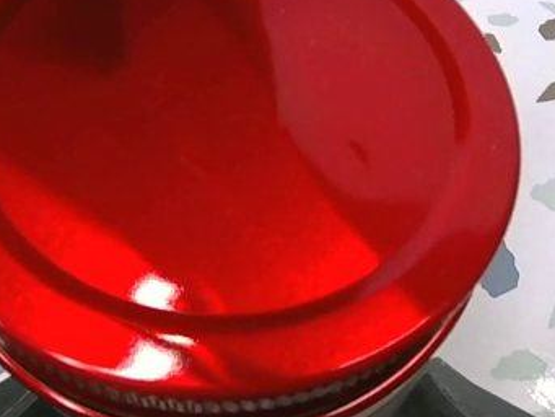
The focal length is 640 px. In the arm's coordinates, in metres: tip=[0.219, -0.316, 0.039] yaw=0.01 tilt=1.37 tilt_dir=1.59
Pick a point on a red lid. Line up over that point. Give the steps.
Red lid: pixel (209, 139)
Spot straight below the gripper: (247, 347)
Gap right in the image ≈ 0.003 m
Gap up in the image ≈ -0.012 m, after correcting for the viewing angle (in raw pixels, the point is above the landing spot)
Image right, in the arm's axes = (cos(yaw), sin(yaw)) = (cos(0.01), sin(0.01)) = (1.000, 0.010)
Image up, in the arm's axes = (-sin(yaw), cos(yaw)) = (-0.010, 1.000)
Move = gap right × image right + gap up × image up = 0.003 × (1.000, 0.010) + (-0.012) × (-0.010, 1.000) = (0.003, -0.012) m
New position = tip + move = (0.219, -0.316) + (0.003, -0.012) = (0.222, -0.328) m
Distance to move = √(0.003² + (-0.012)²) = 0.012 m
Lined up before moving (within 0.02 m)? 0.012 < 0.02, so yes
